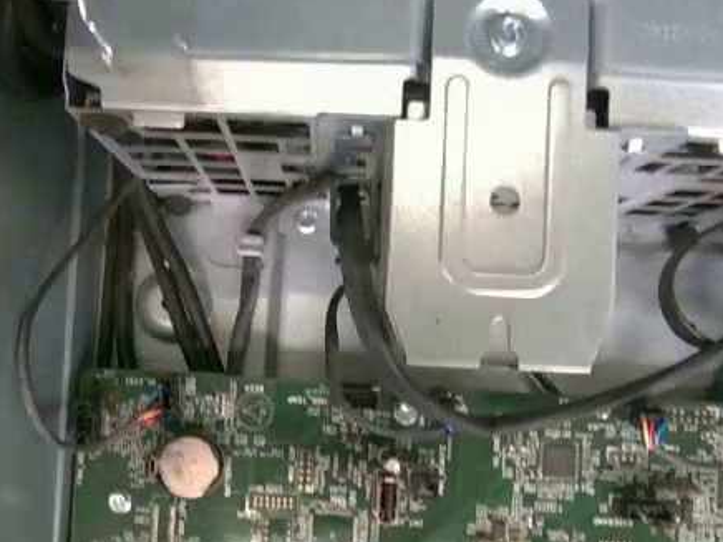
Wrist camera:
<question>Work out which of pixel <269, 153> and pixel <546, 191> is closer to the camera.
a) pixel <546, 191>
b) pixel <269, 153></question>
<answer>a) pixel <546, 191></answer>
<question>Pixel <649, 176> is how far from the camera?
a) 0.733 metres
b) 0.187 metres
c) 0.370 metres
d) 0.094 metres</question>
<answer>b) 0.187 metres</answer>
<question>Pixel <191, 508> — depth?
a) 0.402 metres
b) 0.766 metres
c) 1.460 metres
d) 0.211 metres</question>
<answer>d) 0.211 metres</answer>
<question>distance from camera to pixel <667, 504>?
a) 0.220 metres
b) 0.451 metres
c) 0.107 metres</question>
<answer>a) 0.220 metres</answer>
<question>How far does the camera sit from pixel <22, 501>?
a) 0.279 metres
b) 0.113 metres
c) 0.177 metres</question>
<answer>c) 0.177 metres</answer>
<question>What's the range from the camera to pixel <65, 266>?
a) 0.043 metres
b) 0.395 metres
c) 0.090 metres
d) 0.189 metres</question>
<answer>d) 0.189 metres</answer>
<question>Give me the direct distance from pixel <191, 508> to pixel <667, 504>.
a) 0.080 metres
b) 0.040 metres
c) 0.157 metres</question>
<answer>c) 0.157 metres</answer>
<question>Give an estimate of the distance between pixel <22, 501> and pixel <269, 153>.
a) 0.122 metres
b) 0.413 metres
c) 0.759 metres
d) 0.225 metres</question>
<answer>a) 0.122 metres</answer>
